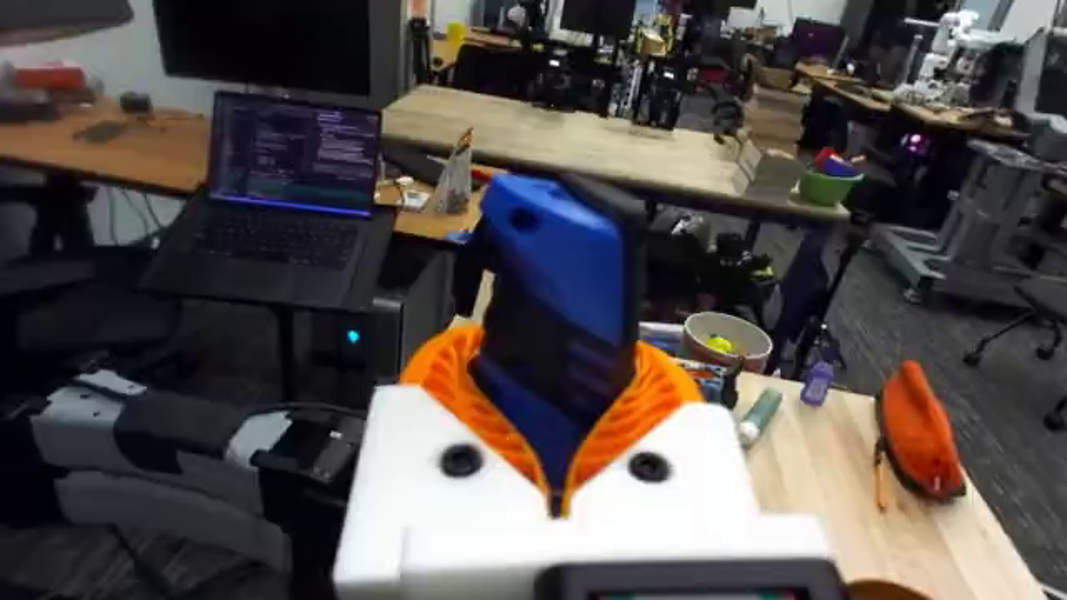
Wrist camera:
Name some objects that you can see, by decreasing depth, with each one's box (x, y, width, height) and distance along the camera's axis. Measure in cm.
black monitor: [790, 18, 55, 44], 605.4 cm
black monitor: [875, 20, 62, 68], 566.8 cm
black monitor: [970, 42, 55, 66], 422.6 cm
green bowl: [799, 172, 65, 35], 214.6 cm
black monitor: [153, 0, 220, 95], 179.7 cm
black computer tower: [312, 240, 143, 143], 161.4 cm
black monitor: [208, 92, 174, 123], 113.1 cm
black laptop: [142, 92, 251, 218], 112.5 cm
white bowl: [682, 312, 92, 61], 104.6 cm
purple bottle: [800, 360, 34, 47], 91.3 cm
green marker: [739, 388, 43, 60], 81.6 cm
orange pouch: [875, 362, 90, 140], 80.7 cm

